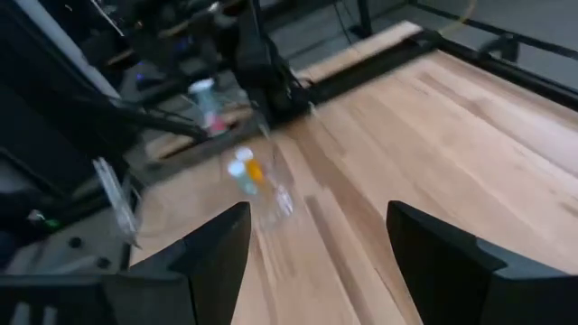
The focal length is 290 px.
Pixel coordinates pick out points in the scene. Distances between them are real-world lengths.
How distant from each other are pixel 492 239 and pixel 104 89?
3.582 metres

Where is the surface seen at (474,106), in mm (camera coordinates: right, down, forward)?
(303, -93, 491)

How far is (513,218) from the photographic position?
1.131 feet

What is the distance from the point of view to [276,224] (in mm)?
454

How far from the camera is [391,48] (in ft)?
2.238

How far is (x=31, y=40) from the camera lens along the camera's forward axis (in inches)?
94.05

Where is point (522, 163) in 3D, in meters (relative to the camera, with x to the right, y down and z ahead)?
(0.306, 0.002, 0.390)

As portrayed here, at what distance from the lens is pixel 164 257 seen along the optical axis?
0.064 m

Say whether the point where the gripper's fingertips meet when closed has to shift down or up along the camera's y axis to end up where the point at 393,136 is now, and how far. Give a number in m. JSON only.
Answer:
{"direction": "up", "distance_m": 0.062}

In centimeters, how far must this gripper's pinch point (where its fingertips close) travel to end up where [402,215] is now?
2.9

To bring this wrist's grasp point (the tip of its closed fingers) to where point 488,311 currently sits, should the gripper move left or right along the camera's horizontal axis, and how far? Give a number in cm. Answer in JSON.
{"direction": "right", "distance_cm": 2.8}

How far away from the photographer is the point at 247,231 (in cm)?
9.8

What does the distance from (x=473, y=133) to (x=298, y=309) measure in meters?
0.367

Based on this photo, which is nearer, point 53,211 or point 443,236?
point 443,236

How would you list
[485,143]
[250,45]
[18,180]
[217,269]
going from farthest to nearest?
[18,180]
[250,45]
[485,143]
[217,269]

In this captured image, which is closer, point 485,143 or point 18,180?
point 485,143

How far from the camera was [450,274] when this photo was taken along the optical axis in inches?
2.72

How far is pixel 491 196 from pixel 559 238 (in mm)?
78

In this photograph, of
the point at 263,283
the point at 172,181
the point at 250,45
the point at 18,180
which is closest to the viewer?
the point at 263,283

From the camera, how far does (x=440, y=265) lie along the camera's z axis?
7.3 centimetres

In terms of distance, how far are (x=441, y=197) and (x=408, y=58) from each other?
1.230 ft

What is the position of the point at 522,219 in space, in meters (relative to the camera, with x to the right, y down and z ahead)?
(0.267, 0.068, 0.340)

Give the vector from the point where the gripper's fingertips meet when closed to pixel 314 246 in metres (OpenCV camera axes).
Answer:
(0.017, 0.098, 0.298)

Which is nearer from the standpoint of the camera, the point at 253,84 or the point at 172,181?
the point at 253,84

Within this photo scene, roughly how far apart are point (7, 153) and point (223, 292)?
3.017 meters

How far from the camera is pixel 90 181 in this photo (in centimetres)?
256.6

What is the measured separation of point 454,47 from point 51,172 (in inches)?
116.99
